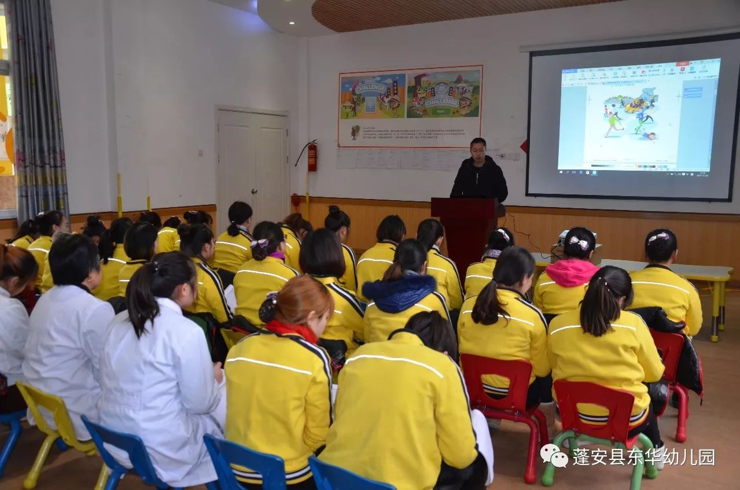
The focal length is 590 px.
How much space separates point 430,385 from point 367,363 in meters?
0.18

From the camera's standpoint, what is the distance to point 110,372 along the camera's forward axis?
1.90m

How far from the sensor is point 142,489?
98.7 inches

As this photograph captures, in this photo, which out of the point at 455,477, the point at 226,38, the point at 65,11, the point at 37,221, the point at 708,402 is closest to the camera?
the point at 455,477

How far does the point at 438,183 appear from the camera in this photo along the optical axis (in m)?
7.79

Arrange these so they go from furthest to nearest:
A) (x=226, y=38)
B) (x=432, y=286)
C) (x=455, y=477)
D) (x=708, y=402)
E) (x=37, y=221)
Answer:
(x=226, y=38)
(x=37, y=221)
(x=708, y=402)
(x=432, y=286)
(x=455, y=477)

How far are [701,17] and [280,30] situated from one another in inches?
197

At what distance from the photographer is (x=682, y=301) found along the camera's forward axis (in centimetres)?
279

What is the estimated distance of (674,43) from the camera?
6195mm

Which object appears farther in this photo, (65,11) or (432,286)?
(65,11)

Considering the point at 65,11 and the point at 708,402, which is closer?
the point at 708,402

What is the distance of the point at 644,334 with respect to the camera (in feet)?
7.20

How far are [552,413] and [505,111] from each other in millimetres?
5035

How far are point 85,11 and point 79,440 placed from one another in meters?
5.24

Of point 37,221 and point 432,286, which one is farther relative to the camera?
point 37,221

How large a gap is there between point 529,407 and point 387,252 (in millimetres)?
1326

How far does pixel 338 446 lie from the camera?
1.60m

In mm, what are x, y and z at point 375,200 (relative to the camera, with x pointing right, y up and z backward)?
(72, 620, -8250)

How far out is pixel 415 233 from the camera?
802 centimetres

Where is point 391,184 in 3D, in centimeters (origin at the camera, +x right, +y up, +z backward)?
(29, 83, -813)

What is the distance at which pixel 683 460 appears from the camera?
2.72 meters

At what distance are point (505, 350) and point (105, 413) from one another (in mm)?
1484

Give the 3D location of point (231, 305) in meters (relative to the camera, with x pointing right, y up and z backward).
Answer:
(-0.81, -0.35, -3.44)
